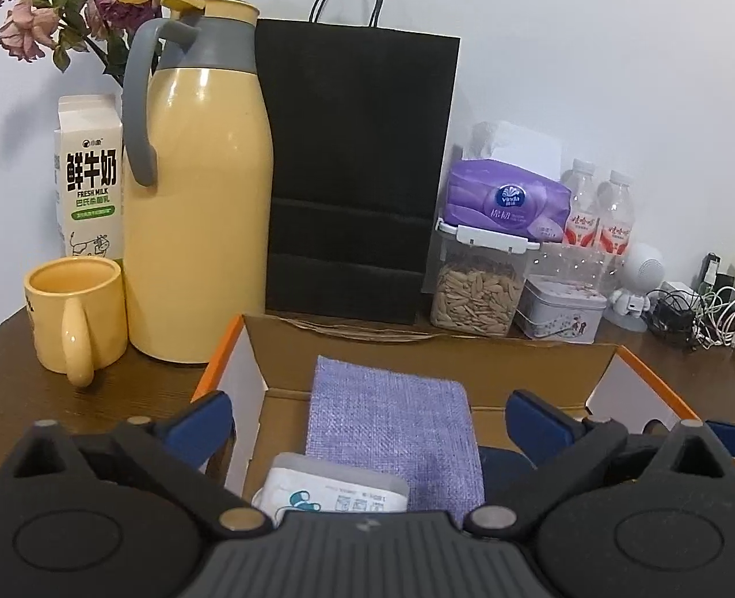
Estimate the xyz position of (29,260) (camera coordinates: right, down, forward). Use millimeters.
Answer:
(-585, -62, 572)

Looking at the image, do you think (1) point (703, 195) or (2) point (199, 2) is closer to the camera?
(2) point (199, 2)

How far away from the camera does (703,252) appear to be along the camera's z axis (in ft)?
1.991

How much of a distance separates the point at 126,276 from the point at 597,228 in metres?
0.579

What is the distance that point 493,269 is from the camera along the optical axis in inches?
18.33

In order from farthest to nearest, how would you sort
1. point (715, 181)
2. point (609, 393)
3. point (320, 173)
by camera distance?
point (715, 181) > point (320, 173) > point (609, 393)

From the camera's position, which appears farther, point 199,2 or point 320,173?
point 320,173

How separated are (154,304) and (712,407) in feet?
1.999

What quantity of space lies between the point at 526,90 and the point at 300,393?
481 mm

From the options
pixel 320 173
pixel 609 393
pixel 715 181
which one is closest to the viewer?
pixel 609 393

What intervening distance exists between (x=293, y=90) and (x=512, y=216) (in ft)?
0.886

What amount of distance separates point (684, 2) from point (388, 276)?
2.253 ft

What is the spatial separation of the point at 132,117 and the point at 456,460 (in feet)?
0.980

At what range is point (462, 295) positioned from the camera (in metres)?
0.478

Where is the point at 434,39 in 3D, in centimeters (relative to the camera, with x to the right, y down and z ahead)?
(6.9, -26.7, 38.3)

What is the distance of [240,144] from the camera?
31.6cm

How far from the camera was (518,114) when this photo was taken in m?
0.522

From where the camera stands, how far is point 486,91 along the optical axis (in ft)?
1.675

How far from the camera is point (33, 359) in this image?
1.013ft

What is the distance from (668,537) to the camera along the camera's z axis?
0.046m

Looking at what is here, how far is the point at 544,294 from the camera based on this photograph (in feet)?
1.594

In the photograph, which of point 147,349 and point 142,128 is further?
point 147,349

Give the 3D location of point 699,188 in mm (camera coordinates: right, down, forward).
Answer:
(572, -186, 561)
